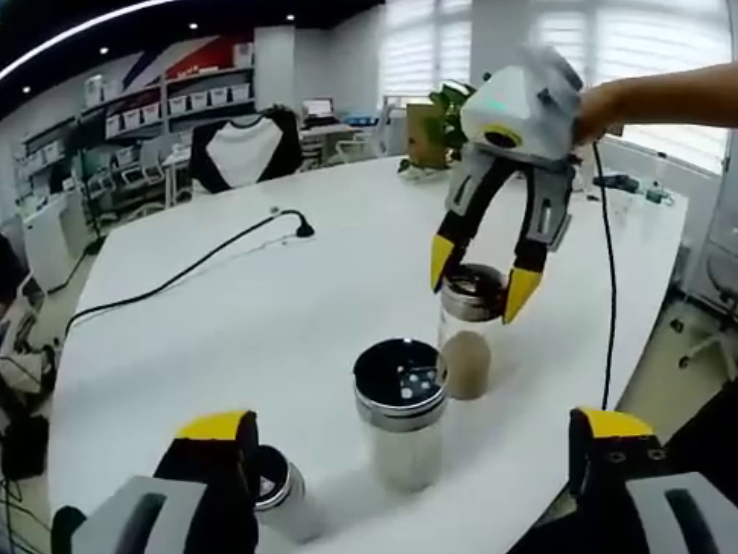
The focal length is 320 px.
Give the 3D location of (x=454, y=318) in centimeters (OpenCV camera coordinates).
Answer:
(6.8, 3.4, 25.1)

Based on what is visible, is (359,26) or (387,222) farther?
(359,26)

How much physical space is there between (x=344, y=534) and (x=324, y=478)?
2.11 inches

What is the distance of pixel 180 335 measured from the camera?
390mm

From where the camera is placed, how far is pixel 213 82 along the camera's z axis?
3.766 metres

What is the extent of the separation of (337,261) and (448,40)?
3.286m

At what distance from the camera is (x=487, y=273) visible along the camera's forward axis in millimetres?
253

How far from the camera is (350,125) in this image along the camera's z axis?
128.79 inches

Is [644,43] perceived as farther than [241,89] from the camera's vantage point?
No

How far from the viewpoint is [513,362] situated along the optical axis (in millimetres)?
319

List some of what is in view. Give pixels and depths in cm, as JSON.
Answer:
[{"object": "small jar", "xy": [277, 483], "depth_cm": 14.4}]

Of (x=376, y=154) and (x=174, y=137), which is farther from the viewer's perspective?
(x=174, y=137)

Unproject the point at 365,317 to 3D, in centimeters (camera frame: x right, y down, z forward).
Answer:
(-0.4, 5.2, 41.1)

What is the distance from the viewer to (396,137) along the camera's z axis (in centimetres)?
268.8

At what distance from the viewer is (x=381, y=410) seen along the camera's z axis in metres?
0.155

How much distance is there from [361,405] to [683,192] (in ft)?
7.656

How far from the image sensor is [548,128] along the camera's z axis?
0.164m

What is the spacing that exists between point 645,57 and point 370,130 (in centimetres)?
265.3
